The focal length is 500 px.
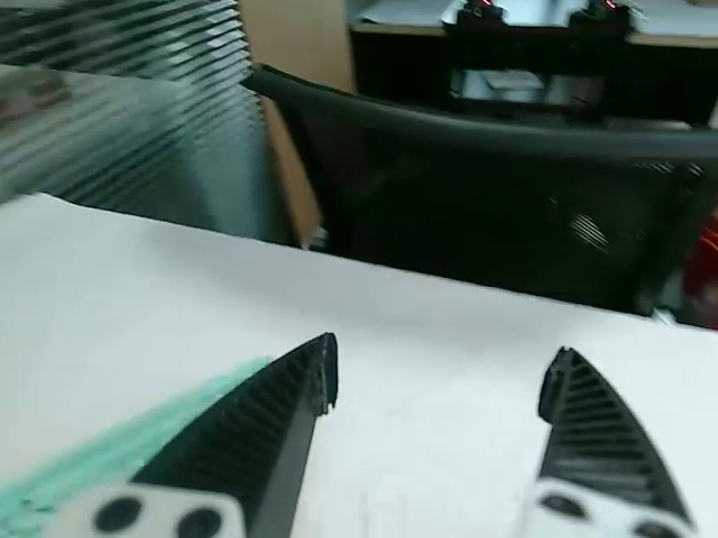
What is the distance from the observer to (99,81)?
0.841m

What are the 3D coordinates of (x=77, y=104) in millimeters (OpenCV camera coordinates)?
(-469, -264, 814)

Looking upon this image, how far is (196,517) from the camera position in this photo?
0.076 meters

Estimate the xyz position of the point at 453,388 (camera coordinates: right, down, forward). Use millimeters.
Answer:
(77, 110, 469)

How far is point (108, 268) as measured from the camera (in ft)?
1.968

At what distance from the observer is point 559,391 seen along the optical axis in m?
0.107

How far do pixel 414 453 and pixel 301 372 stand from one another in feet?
1.081

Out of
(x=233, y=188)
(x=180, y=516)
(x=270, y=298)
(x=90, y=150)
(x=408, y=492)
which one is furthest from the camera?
(x=233, y=188)

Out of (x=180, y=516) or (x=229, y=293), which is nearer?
(x=180, y=516)

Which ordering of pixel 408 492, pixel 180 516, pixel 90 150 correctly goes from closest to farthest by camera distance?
pixel 180 516
pixel 408 492
pixel 90 150

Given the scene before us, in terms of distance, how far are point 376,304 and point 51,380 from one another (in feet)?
1.056

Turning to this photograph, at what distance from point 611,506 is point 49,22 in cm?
93.0

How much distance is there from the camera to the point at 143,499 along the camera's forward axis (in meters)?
0.077

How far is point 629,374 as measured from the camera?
1.550ft

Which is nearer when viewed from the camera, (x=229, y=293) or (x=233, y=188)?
(x=229, y=293)

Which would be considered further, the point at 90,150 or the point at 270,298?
the point at 90,150

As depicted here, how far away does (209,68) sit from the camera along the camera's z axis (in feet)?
3.508

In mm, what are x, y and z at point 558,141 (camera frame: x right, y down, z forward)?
(161, -109, 435)

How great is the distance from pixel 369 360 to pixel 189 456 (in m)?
0.410

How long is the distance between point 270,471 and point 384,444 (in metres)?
0.358

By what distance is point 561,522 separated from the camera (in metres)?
0.071

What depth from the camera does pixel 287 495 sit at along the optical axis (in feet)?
0.333

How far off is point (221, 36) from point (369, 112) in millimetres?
769
